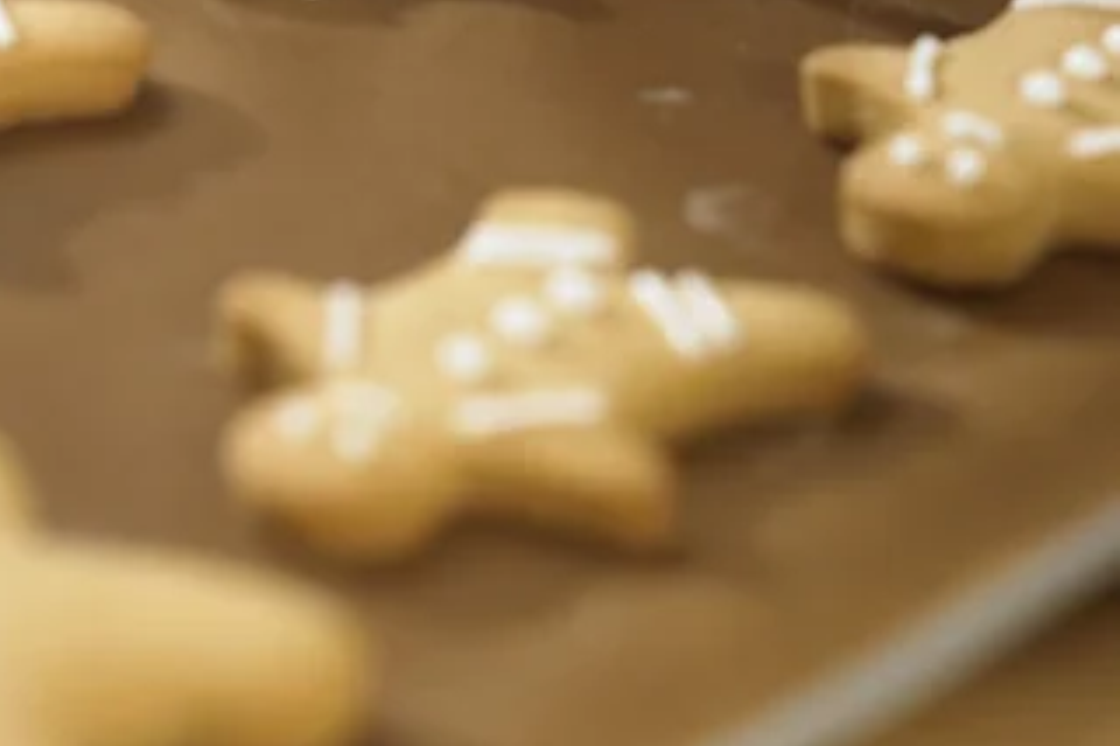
A grasp on the white icing @ (530,411) requires a jaw opening of about 0.5 cm.
The physical length of the white icing @ (530,411) comes to roughly 1.9 cm.
